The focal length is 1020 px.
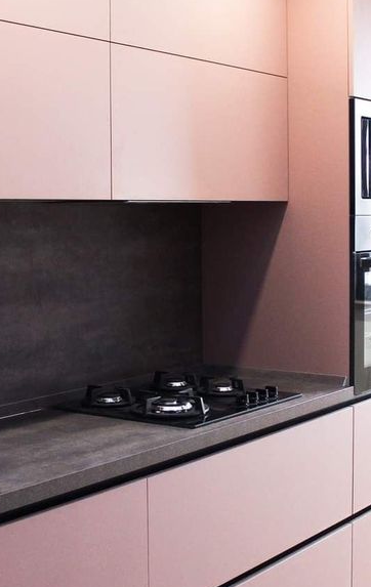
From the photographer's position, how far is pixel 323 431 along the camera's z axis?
3.23 m

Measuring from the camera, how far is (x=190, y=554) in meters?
2.62

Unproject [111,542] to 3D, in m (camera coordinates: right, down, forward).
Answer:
(-0.17, 0.57, 2.33)

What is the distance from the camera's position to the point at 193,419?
2768 mm

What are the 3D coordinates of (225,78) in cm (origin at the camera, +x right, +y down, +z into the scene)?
(13, -67, 322)

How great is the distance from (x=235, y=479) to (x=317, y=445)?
19.0 inches

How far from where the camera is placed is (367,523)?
138 inches

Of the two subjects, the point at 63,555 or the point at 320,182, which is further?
the point at 320,182

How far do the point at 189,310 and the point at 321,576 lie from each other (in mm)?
1057

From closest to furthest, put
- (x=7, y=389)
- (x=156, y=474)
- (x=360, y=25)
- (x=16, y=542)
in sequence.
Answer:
(x=16, y=542)
(x=156, y=474)
(x=7, y=389)
(x=360, y=25)

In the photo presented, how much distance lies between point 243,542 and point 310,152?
1.37 m

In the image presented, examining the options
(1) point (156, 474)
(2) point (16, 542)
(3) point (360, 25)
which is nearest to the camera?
(2) point (16, 542)

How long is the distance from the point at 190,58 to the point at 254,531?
139 centimetres

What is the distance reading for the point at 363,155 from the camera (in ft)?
11.3

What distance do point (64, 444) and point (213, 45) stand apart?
1353mm

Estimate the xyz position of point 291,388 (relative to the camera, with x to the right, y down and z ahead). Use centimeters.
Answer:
(34, 31, 334)

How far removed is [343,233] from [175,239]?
61cm

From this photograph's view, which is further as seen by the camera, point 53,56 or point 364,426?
point 364,426

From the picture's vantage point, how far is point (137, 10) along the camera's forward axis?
2.82 metres

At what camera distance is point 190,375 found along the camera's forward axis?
336cm

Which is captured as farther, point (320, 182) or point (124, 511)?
point (320, 182)

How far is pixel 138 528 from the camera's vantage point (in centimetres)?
242

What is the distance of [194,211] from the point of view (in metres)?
3.77
